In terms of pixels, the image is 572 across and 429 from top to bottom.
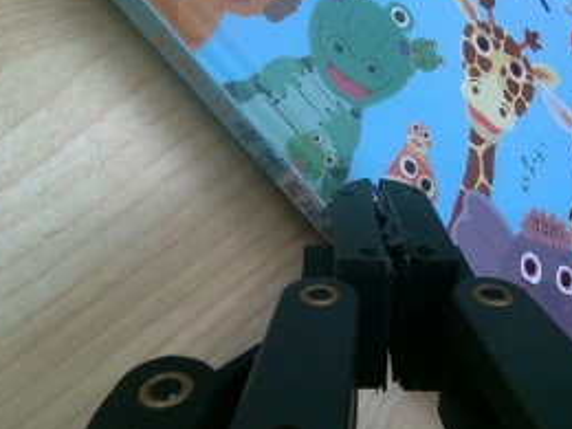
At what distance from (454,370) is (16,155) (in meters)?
0.095

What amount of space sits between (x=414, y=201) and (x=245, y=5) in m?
0.061

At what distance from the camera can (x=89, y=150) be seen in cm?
10.9

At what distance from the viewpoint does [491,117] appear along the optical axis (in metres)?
0.159

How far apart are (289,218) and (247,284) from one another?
1.9cm

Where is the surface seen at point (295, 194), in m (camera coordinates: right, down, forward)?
(0.003, -0.005, 0.112)

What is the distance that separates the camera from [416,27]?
152mm

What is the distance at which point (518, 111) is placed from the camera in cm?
16.6

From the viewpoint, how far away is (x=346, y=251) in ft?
0.261

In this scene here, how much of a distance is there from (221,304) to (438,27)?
11.6cm

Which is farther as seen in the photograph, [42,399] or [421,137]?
[421,137]

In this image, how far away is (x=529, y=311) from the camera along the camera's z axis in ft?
0.214

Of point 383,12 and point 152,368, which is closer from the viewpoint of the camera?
point 152,368

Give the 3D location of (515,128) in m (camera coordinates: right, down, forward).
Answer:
(0.082, -0.031, 0.163)

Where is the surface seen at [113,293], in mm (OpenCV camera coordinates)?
(-36, 17, 105)

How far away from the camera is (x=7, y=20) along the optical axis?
10.8cm

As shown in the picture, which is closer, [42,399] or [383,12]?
[42,399]

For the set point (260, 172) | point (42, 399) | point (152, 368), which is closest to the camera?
point (152, 368)

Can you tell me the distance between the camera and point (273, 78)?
0.367 ft

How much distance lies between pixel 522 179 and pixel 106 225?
0.432 ft

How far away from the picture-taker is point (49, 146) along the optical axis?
0.349 ft

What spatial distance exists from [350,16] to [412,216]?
7.2 cm

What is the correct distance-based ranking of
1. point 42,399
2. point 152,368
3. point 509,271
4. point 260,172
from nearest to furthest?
point 152,368, point 42,399, point 260,172, point 509,271
